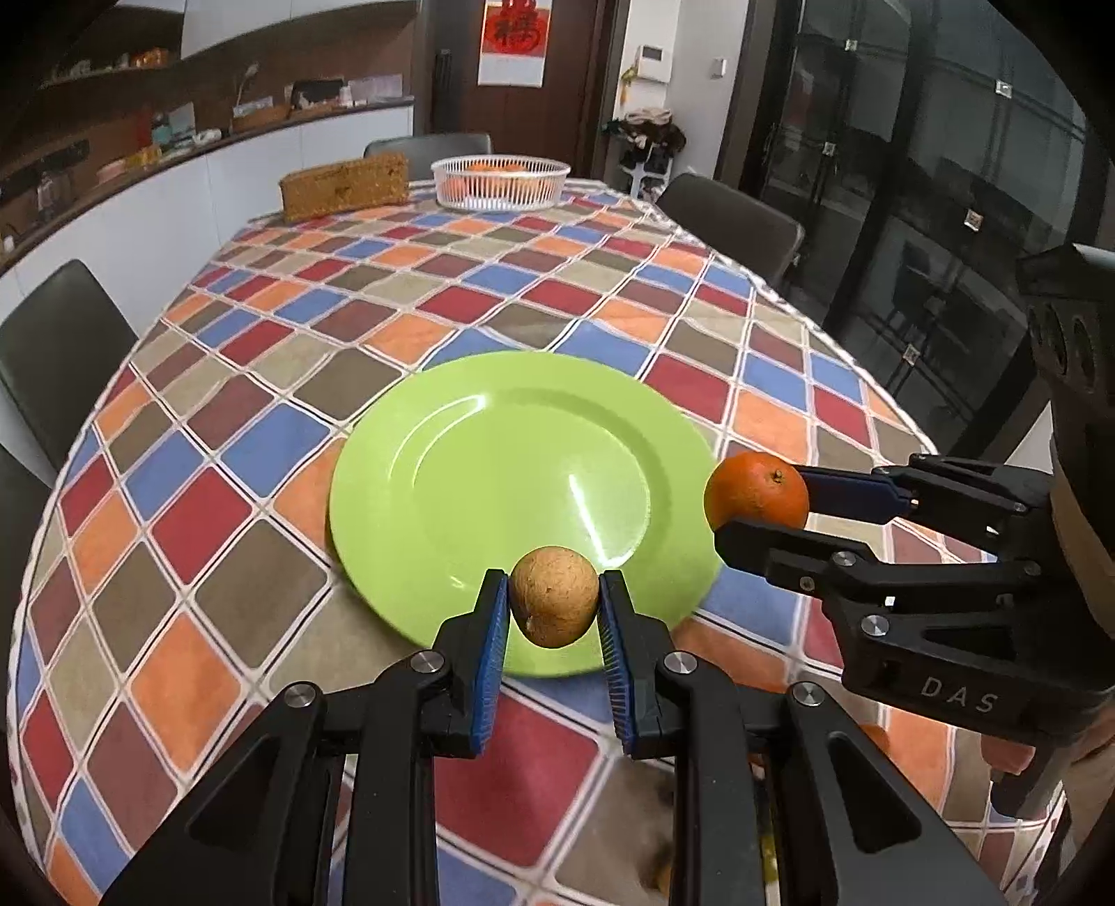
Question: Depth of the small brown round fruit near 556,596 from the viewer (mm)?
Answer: Maybe 108 mm.

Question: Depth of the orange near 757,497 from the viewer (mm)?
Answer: Maybe 134 mm.

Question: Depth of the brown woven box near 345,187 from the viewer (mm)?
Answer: Maybe 602 mm.

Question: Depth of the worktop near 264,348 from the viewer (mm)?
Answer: Maybe 325 mm.

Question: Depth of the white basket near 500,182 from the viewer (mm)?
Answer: Maybe 607 mm.

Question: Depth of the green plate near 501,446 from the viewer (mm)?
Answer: Maybe 261 mm.

